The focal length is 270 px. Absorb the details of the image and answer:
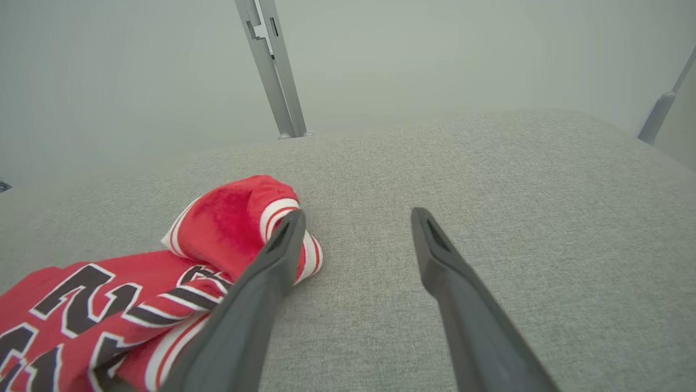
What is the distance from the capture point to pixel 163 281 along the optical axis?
0.177 metres

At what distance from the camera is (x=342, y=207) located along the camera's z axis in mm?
259

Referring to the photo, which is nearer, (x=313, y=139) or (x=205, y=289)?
(x=205, y=289)

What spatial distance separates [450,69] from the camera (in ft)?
1.985

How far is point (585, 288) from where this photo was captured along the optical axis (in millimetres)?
171

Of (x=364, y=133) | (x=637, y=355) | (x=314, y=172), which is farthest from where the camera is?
(x=364, y=133)

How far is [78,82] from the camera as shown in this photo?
63.5 cm

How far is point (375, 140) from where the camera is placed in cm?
36.7

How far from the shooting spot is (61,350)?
0.126 meters

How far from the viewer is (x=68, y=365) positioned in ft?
0.400

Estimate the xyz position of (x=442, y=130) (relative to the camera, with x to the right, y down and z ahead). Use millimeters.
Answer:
(130, -88, 369)

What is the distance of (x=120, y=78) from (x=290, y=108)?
0.415 meters

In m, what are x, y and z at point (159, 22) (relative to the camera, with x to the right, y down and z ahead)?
(-0.408, -0.372, 0.558)

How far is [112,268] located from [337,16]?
22.39 inches

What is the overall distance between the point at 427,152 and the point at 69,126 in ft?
3.143

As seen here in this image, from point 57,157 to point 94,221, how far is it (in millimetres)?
764

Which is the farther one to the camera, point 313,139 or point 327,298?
point 313,139

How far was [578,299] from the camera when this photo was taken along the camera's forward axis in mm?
167

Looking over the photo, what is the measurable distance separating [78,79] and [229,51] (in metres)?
0.405

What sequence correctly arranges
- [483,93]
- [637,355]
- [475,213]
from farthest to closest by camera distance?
[483,93], [475,213], [637,355]

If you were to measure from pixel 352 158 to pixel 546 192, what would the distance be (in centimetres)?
20.1

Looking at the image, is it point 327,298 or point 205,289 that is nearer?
point 205,289

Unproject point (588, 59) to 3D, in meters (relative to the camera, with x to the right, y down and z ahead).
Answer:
(0.543, -0.308, 0.584)
